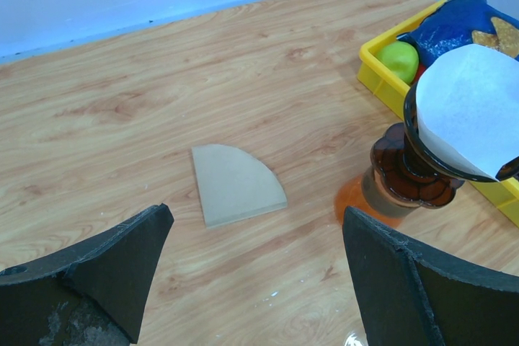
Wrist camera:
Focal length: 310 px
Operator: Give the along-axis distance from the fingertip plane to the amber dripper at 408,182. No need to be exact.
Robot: 11 cm
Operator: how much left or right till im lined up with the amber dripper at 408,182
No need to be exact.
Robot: 15 cm to the right
